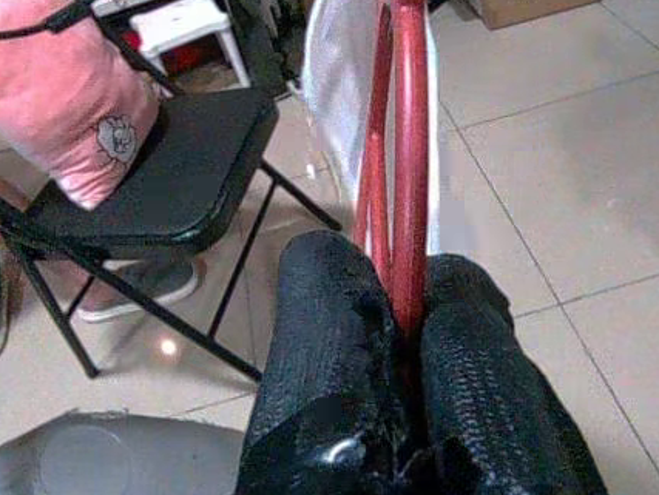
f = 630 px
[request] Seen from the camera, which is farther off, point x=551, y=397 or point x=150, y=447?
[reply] point x=150, y=447
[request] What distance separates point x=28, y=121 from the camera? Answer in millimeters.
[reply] 873mm
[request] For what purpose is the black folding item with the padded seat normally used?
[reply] Sitting on.
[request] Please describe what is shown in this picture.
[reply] The picture shows a gripper with two dark, textured fingers around a red, rod-like object above a tiled floor, with a pink cushion on a black folding chair nearby.
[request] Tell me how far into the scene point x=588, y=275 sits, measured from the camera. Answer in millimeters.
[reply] 1080mm
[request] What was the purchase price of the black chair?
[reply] The photo cannot show its price.
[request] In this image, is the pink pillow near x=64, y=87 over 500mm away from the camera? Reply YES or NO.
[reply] YES
